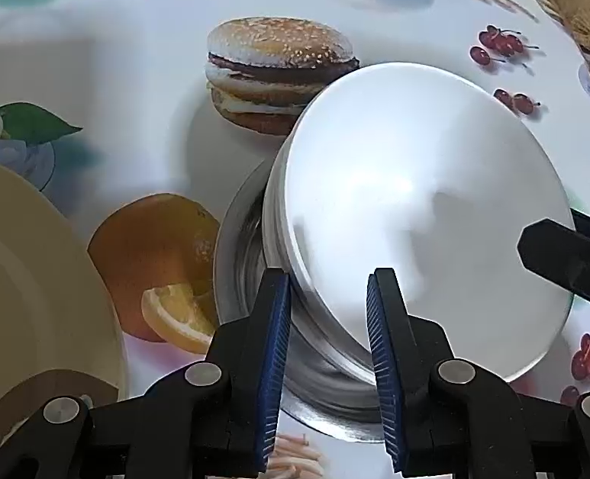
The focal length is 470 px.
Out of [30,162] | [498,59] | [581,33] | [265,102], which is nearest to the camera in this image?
[30,162]

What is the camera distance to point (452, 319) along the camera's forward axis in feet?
0.549

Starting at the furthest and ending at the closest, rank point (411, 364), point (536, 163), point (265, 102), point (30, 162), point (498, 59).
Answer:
point (498, 59)
point (265, 102)
point (30, 162)
point (536, 163)
point (411, 364)

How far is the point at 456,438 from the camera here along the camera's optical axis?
0.229 ft

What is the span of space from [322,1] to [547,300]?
228mm

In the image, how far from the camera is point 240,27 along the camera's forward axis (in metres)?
0.248

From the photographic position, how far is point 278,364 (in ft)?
0.316

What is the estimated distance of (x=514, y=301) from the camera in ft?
0.525

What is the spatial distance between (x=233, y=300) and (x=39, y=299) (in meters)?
0.071

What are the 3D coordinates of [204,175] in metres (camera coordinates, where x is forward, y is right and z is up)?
(0.215, -0.042, 0.029)

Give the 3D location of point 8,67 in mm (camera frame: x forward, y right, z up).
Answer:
(197, -150, 81)

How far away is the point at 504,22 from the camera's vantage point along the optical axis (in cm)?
33.0

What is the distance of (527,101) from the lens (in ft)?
1.000

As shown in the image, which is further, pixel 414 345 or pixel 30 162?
pixel 30 162

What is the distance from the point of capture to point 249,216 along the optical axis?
173 mm

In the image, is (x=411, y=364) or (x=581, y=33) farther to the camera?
(x=581, y=33)

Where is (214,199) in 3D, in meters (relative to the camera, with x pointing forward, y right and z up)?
(0.213, -0.037, 0.018)

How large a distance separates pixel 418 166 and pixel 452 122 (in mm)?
22

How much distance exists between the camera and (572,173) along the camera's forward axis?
11.61 inches

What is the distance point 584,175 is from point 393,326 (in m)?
0.287

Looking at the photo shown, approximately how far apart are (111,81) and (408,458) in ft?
0.702

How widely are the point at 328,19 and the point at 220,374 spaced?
9.86 inches
